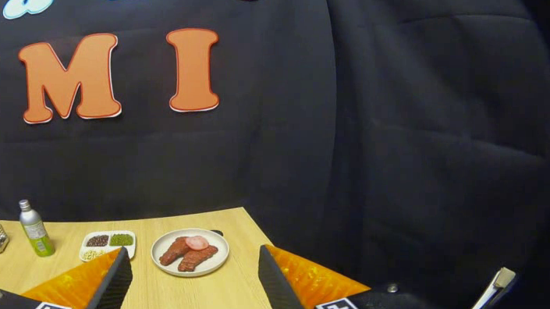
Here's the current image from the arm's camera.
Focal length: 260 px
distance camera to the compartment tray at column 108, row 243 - 547 millimetres.
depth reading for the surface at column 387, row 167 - 786 millimetres.
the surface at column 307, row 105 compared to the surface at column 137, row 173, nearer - The surface at column 137, row 173.
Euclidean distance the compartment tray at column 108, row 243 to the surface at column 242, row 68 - 737 millimetres.
